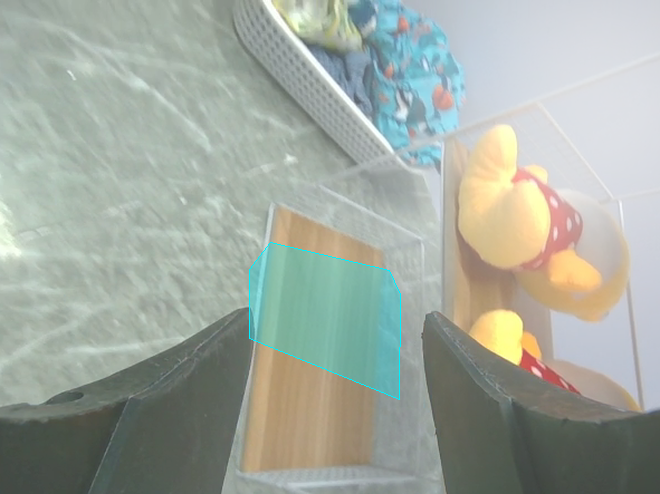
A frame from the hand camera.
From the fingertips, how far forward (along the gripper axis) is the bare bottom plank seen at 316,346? 0.180 meters
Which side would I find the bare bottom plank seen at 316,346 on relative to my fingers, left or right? Left
